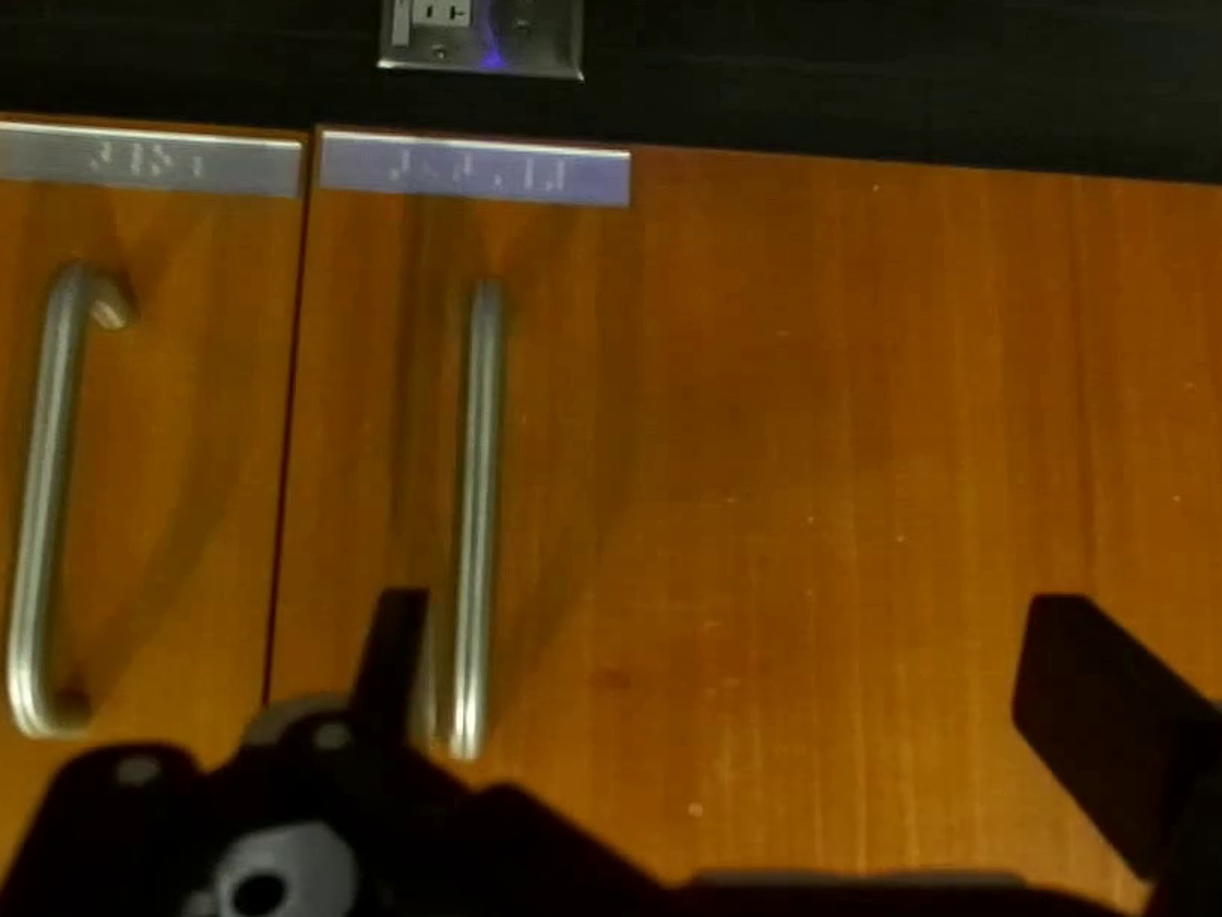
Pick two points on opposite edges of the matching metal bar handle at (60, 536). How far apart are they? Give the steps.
True size ≈ 10.0 cm
Edge pixels: (41, 740), (87, 266)
Size in pixels = sqrt((87 - 41)^2 + (740 - 266)^2) = 476 px
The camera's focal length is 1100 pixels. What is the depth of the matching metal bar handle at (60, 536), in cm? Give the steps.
Distance from the camera = focal length * true size / size in pixels = 1100 * 10.0 / 476 = 23.1 cm
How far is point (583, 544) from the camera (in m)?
0.254
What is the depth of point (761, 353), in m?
0.265
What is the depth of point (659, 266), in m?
0.268
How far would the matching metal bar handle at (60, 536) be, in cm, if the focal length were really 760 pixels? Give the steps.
Distance from the camera = focal length * true size / size in pixels = 760 * 10.0 / 476 = 16.0 cm
